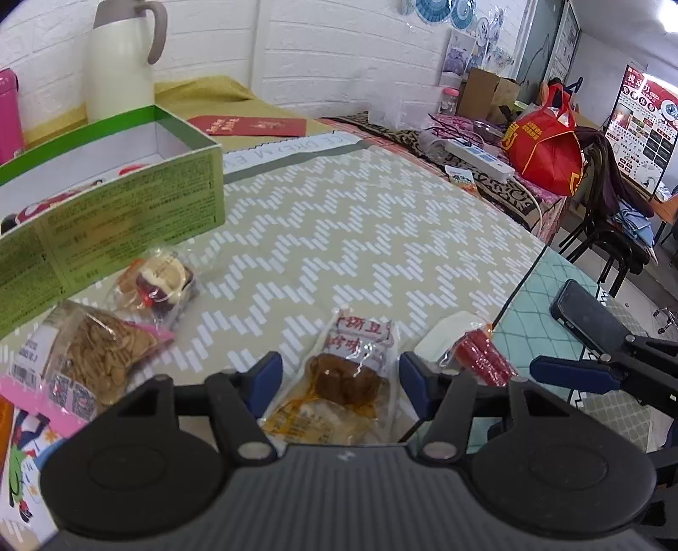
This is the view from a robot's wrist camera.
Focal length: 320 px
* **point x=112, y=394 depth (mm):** 115
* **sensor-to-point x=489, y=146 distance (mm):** 874
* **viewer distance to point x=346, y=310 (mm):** 201
